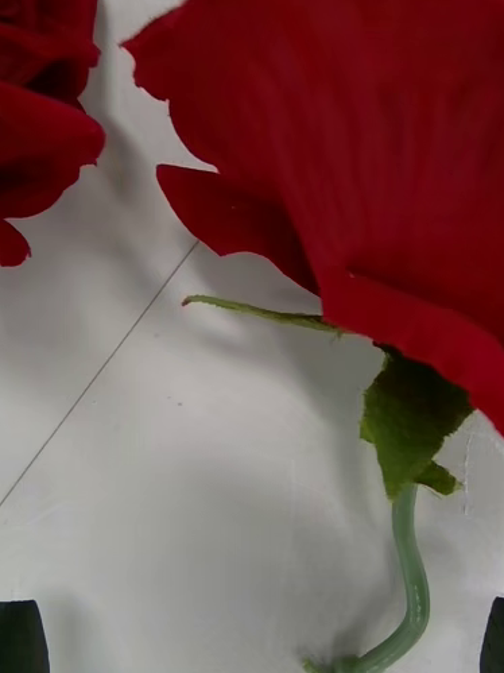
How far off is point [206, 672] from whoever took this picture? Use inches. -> Roughly 4.6 inches.
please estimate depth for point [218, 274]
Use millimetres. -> Close to 105 millimetres.
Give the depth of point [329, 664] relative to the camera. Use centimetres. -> 11.2 centimetres or so.
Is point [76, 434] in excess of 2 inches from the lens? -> Yes.
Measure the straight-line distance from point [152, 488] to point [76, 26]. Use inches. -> My estimate is 3.5 inches.
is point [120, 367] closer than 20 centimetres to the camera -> Yes.
